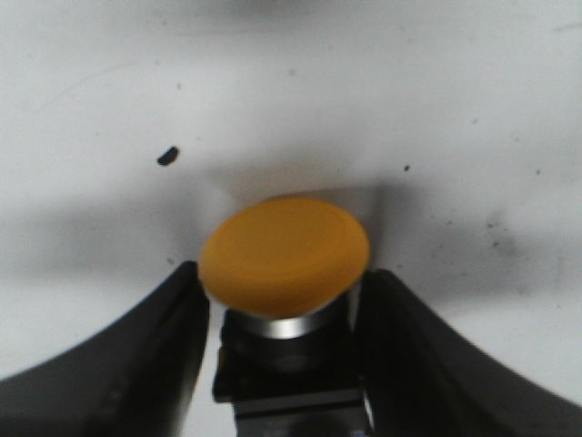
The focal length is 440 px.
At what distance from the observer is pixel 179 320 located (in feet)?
0.305

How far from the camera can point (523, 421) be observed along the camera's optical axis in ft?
0.199

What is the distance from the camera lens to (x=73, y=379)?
0.220ft

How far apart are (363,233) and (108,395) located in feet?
0.211

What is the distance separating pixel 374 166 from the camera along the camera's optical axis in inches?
4.38

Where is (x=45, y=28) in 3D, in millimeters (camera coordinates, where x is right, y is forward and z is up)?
(-53, 97, 37)

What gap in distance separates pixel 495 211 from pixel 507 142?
0.019m

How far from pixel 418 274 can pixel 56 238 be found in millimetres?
98

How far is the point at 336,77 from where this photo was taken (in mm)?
102

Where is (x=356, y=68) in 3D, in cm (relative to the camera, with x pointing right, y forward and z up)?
(1.5, 10.1, 2.9)

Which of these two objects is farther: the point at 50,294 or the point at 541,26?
the point at 50,294

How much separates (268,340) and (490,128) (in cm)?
7.2

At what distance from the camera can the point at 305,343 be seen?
101 millimetres

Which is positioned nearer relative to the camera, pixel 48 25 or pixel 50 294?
pixel 48 25

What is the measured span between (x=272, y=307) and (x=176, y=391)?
0.082 ft

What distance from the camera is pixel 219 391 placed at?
105 millimetres

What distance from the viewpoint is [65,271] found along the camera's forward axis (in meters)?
0.123

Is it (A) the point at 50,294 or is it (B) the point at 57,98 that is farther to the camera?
(A) the point at 50,294

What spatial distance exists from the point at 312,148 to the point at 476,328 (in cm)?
7.5

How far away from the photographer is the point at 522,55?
0.101m

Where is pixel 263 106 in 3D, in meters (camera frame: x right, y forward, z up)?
(-0.007, 0.105, 0.021)
